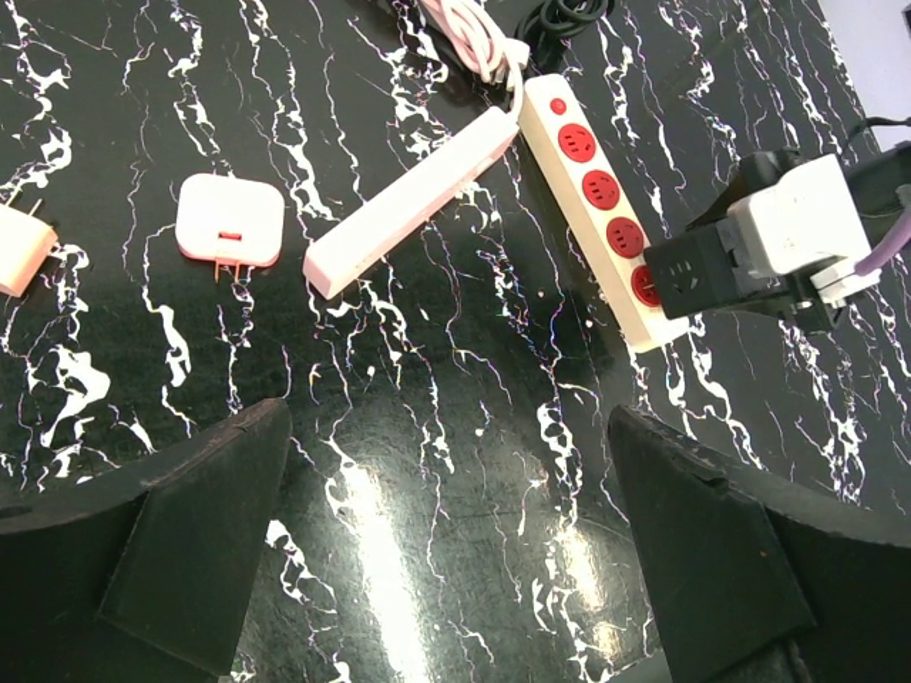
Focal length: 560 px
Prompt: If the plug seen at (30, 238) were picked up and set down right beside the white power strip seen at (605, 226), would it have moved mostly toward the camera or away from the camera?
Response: Away from the camera

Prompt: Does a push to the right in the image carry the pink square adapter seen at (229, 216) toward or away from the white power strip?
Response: Toward

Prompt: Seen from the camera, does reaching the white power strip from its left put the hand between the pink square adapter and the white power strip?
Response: Yes

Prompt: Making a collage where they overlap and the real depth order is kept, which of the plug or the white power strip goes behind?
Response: The white power strip

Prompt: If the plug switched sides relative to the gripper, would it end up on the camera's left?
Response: No

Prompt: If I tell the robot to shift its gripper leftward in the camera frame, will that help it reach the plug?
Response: Yes

